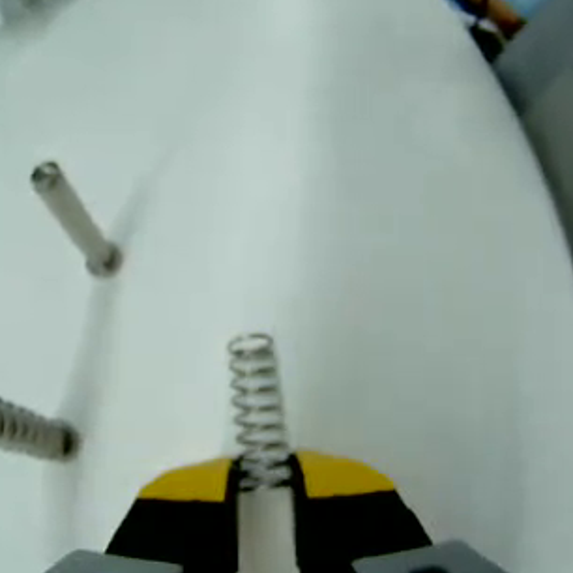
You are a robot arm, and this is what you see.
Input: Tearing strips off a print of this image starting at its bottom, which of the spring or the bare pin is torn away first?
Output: the spring
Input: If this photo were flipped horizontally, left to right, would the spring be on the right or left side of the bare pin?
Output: left
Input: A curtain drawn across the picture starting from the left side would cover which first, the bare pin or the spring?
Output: the bare pin
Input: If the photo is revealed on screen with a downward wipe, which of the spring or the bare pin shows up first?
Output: the bare pin
